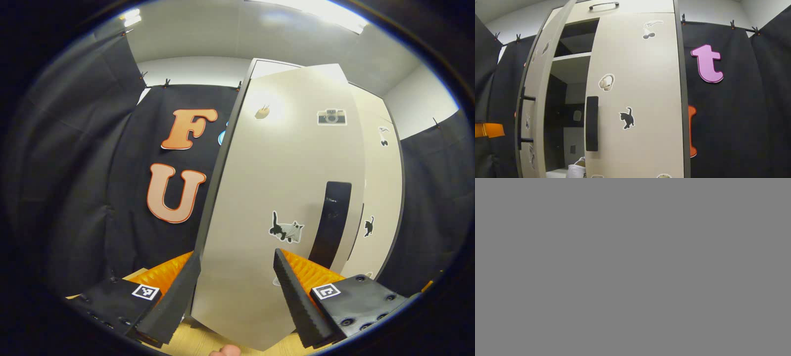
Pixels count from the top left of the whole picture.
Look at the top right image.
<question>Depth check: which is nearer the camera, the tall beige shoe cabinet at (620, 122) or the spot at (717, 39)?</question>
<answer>the tall beige shoe cabinet at (620, 122)</answer>
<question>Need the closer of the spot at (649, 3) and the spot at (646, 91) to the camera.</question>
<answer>the spot at (646, 91)</answer>
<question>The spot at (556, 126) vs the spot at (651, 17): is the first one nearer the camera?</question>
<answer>no</answer>
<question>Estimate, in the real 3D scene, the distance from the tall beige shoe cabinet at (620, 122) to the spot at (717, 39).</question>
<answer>~99.4 centimetres</answer>
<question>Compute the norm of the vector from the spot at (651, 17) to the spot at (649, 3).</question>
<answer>~10.0 centimetres</answer>
